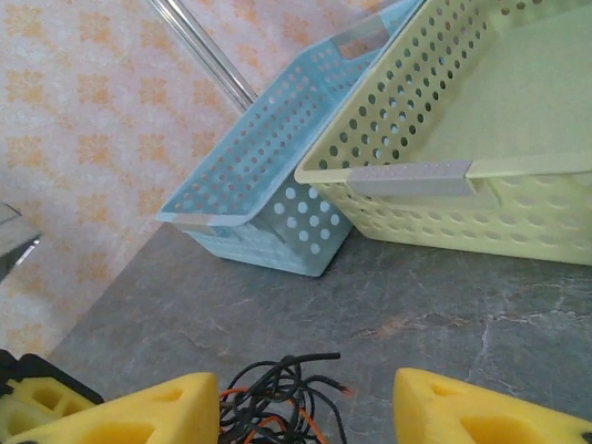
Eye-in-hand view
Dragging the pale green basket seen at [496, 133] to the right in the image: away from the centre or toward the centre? away from the centre
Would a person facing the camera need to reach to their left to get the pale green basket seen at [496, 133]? yes
